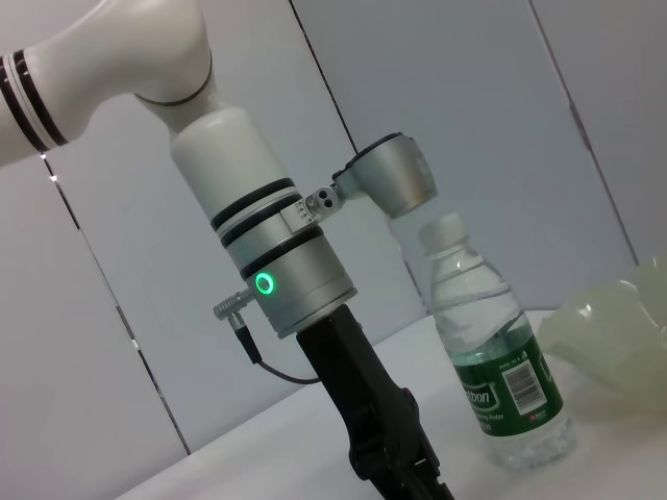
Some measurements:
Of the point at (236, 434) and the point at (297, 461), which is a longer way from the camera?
Comparing the point at (297, 461) and the point at (236, 434), the more distant object is the point at (236, 434).
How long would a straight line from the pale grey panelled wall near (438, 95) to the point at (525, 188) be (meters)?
Going straight from the pale grey panelled wall near (438, 95) to the point at (525, 188) covers 0.154 m.
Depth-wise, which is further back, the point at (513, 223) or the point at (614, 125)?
For the point at (513, 223) versus the point at (614, 125), the deeper object is the point at (513, 223).
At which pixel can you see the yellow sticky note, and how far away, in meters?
I can't see the yellow sticky note here.
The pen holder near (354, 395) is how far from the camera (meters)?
I don't see any pen holder in this image.
